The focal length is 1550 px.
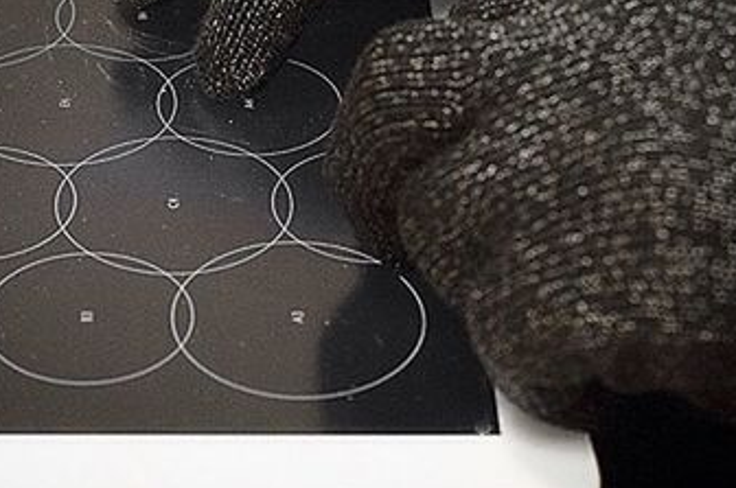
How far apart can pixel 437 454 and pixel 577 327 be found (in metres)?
0.07

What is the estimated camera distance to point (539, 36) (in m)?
0.52

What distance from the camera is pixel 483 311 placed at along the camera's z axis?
0.52m

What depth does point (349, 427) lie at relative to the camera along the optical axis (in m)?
0.53

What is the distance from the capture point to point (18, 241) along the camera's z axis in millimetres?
583

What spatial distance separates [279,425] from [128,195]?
129 millimetres

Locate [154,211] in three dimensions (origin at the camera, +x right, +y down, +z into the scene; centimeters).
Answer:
(-8, -1, 60)

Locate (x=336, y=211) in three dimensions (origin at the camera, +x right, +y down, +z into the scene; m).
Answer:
(-0.01, -0.01, 0.60)

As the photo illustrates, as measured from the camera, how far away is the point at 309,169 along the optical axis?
625 mm

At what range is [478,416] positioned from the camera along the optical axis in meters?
0.54

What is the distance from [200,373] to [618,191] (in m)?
0.16

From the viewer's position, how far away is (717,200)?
1.61 ft

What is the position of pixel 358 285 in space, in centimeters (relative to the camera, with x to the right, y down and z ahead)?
(0, 2, 58)

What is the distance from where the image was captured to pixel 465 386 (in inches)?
21.5

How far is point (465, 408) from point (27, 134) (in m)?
0.22

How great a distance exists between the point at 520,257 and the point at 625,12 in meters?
0.09

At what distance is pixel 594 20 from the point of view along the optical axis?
521mm

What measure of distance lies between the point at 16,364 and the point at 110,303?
0.14 ft
